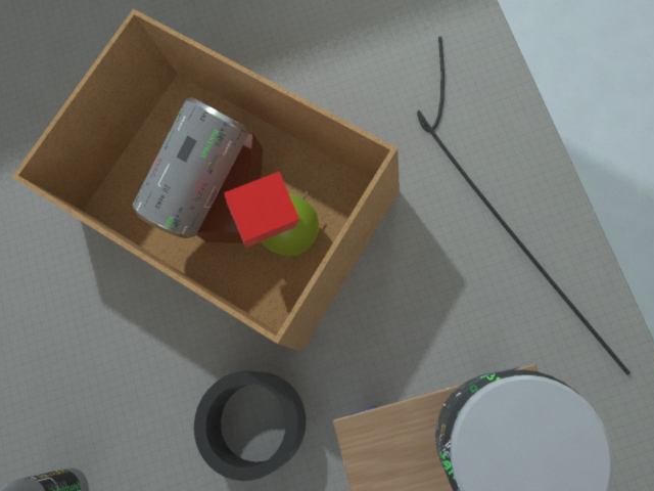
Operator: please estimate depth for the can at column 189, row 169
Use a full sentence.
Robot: The can at column 189, row 169 sits 56.7 centimeters from the camera.
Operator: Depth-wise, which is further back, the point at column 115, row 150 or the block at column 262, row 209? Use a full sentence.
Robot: As for the point at column 115, row 150 and the block at column 262, row 209, the farther away is the point at column 115, row 150.
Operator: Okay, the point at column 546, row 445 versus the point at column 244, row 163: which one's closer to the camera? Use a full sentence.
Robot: Measured from the camera, the closer of the point at column 546, row 445 and the point at column 244, row 163 is the point at column 546, row 445.
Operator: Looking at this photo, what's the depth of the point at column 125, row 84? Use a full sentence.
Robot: The photo places the point at column 125, row 84 at a depth of 65.0 centimeters.
